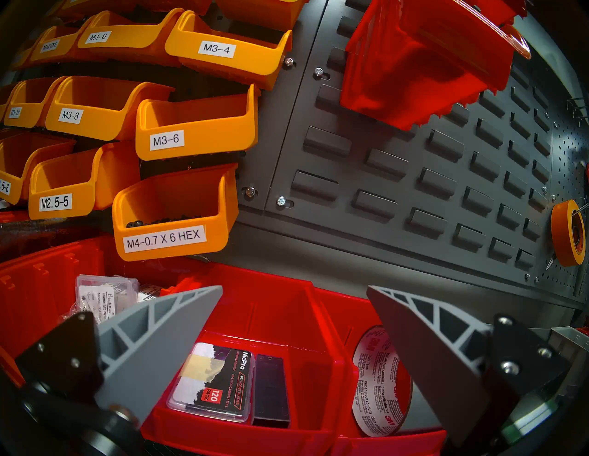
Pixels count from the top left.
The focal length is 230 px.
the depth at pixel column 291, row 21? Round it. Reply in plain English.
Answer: About 20 centimetres from the camera.
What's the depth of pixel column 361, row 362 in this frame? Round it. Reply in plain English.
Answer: That's 18 centimetres.
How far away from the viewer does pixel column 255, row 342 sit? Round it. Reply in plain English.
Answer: I'd say 22 centimetres.
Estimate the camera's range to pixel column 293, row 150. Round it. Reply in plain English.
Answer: It's about 24 centimetres away.
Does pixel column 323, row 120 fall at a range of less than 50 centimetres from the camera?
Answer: Yes
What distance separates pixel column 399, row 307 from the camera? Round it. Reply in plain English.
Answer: Roughly 9 centimetres.
